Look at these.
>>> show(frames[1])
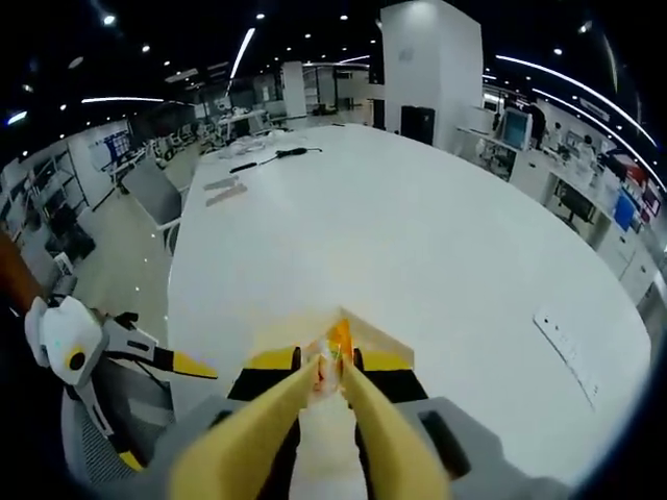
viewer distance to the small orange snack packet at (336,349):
0.12 metres
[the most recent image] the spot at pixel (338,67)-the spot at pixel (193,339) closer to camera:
the spot at pixel (193,339)
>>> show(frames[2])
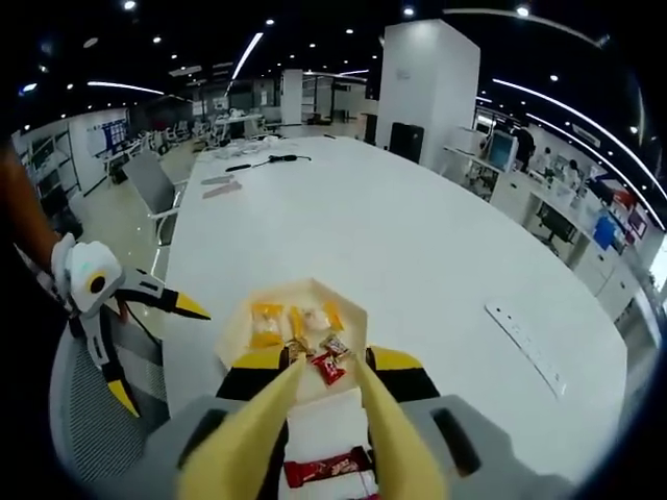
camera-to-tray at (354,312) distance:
0.32 metres
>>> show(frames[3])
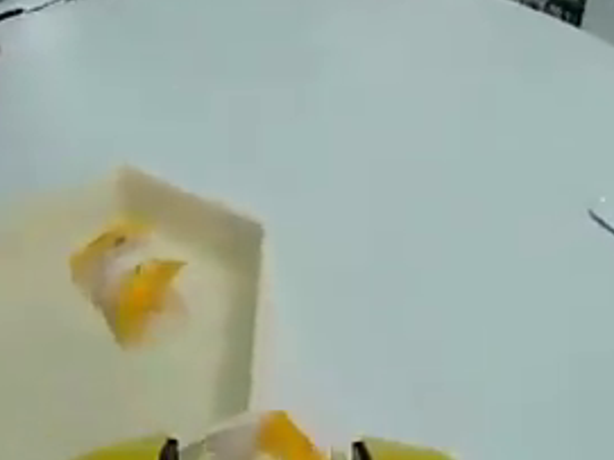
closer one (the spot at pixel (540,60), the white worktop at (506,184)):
the white worktop at (506,184)
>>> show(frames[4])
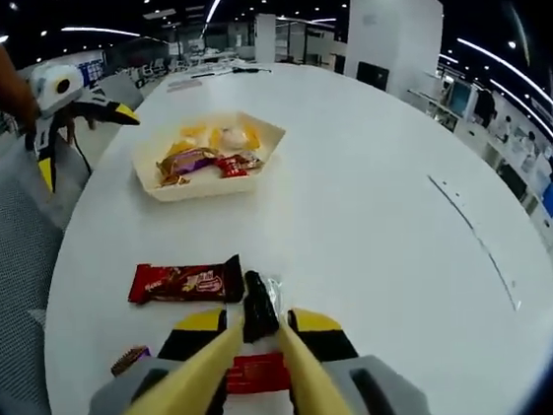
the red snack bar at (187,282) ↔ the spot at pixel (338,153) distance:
0.28 metres
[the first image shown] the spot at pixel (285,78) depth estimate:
4.49 metres
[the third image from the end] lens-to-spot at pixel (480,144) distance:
1.89 metres
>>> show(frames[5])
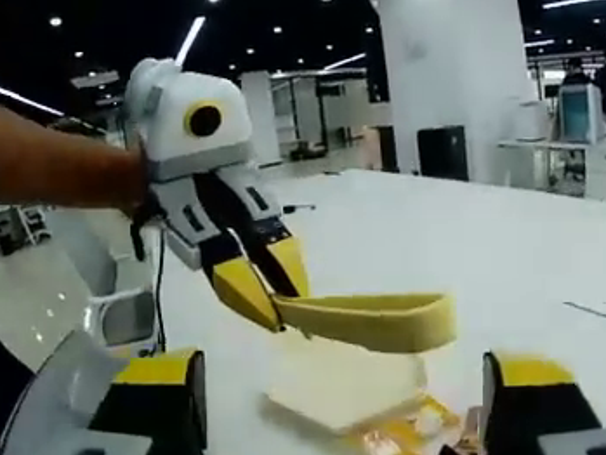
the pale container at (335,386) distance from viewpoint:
0.43 metres
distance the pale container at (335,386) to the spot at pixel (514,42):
3.68 metres
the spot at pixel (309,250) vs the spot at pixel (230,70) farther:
the spot at pixel (230,70)
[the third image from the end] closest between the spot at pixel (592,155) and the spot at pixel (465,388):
the spot at pixel (465,388)
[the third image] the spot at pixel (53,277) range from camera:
0.26 metres
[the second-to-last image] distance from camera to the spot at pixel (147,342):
0.11 metres
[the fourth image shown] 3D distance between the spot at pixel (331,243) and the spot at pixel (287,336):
0.12 metres
